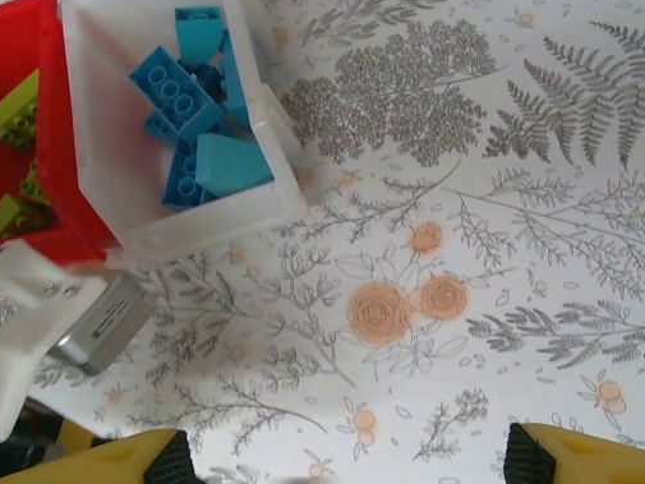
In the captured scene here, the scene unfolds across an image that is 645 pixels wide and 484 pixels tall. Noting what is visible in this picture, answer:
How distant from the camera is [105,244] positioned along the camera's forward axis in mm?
352

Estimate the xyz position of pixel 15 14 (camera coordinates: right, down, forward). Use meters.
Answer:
(-0.209, -0.155, 0.351)

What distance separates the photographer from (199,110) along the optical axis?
32.1cm

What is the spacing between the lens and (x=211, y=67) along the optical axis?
36.3 cm

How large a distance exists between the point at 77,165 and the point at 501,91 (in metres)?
0.28

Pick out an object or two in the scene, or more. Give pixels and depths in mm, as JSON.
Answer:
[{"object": "white bin", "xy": [204, 227], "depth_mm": 316}]

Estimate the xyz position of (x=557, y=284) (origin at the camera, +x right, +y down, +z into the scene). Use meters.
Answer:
(0.137, 0.025, 0.285)

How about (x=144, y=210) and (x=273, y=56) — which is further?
(x=273, y=56)

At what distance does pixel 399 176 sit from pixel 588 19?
0.16 metres

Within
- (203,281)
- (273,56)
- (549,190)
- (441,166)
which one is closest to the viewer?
(549,190)

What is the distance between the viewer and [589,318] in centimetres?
27.6

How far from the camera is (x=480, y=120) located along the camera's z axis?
321mm

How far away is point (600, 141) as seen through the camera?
29.7 cm

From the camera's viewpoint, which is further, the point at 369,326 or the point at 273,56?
the point at 273,56

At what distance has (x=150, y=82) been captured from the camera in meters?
0.34

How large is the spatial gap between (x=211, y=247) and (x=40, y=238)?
0.11 metres

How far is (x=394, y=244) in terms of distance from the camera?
1.042 ft

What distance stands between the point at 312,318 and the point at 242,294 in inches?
2.08
